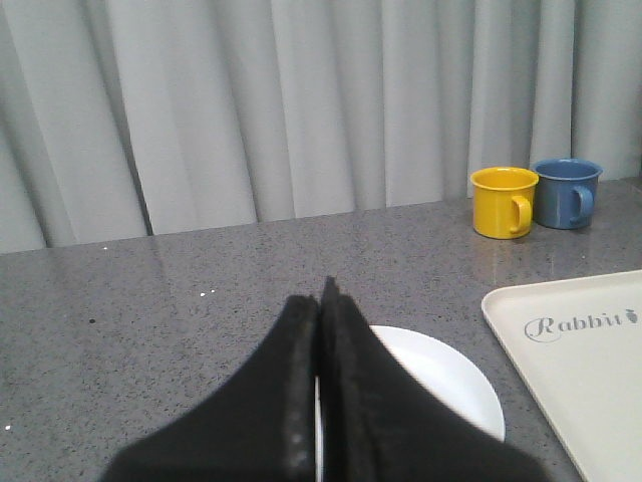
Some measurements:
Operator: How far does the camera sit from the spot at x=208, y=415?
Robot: ~2.6 in
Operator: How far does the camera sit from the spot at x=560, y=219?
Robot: ~23.8 in
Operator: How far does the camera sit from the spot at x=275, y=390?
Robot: ~2.9 in
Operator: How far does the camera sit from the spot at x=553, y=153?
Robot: ~27.8 in
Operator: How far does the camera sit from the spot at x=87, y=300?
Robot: ~22.5 in
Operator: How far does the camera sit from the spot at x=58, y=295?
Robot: ~23.3 in
